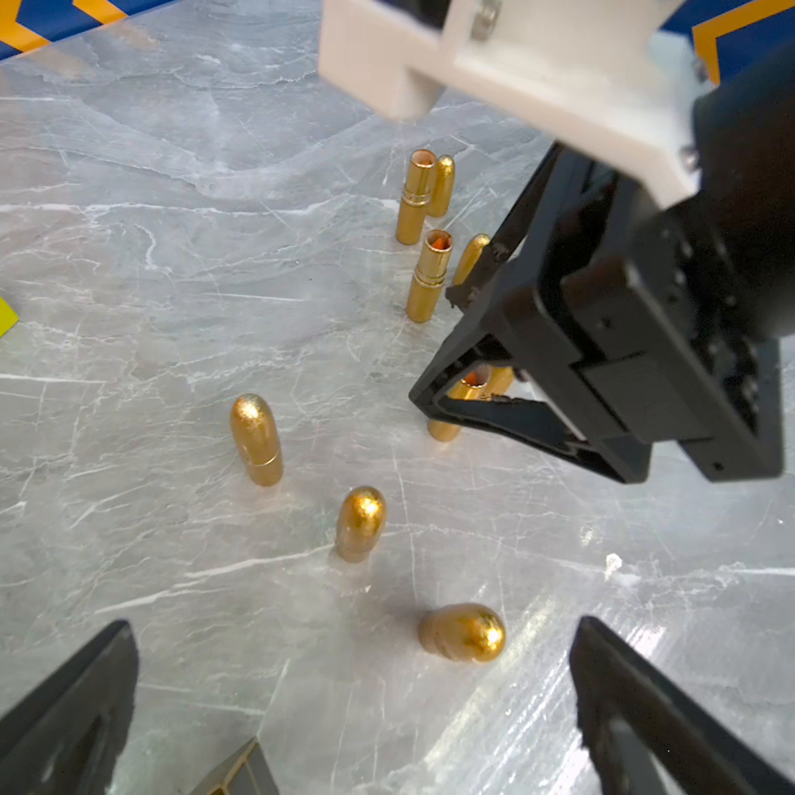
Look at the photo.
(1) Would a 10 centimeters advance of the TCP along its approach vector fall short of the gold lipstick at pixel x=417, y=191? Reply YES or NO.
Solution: YES
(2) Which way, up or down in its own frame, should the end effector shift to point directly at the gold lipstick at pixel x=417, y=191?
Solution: Up.
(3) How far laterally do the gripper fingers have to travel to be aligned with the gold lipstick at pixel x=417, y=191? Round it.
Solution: 4 centimeters to the right.
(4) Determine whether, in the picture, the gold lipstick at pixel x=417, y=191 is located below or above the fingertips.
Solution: Above.
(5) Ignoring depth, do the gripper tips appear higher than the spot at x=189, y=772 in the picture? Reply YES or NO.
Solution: YES.
